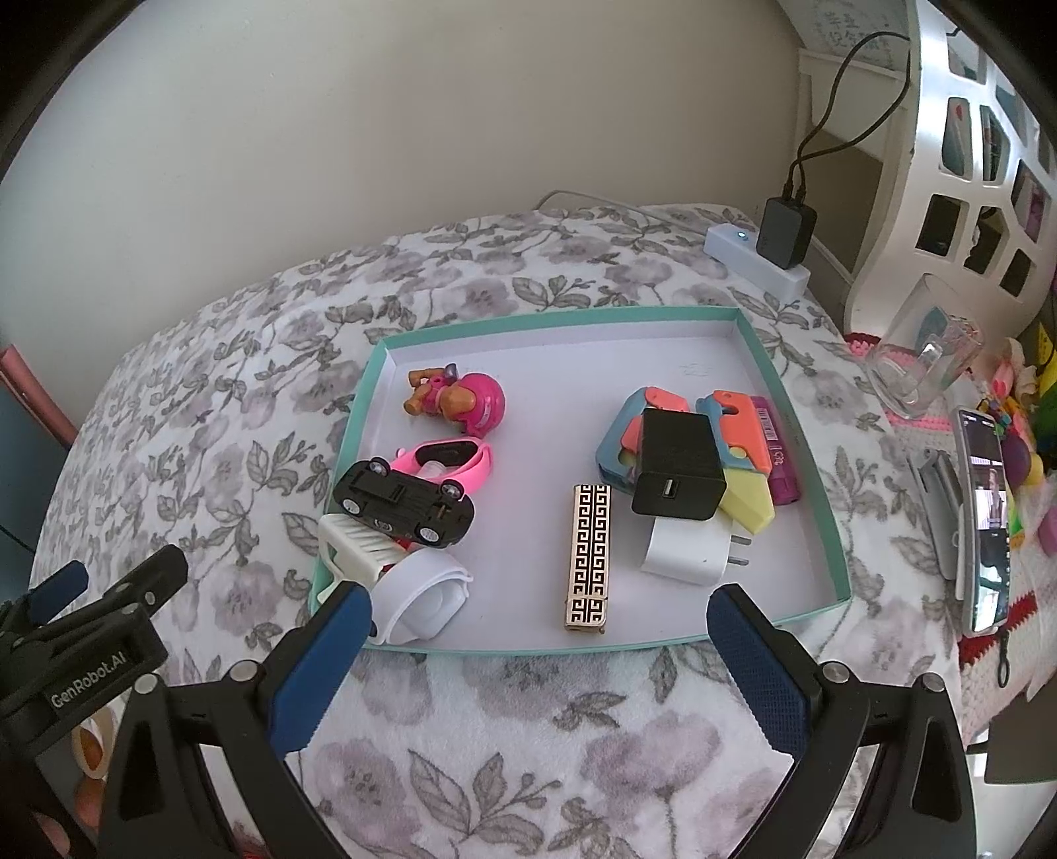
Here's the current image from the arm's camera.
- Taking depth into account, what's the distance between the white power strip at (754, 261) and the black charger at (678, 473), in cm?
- About 30.3 cm
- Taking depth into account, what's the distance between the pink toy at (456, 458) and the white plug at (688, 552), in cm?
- About 14.9 cm
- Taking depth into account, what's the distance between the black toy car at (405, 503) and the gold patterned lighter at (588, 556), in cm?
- About 9.9 cm
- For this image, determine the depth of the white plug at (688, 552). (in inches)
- About 7.4 in
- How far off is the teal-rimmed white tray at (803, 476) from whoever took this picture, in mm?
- About 215 mm
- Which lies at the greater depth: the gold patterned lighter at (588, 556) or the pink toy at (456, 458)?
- The pink toy
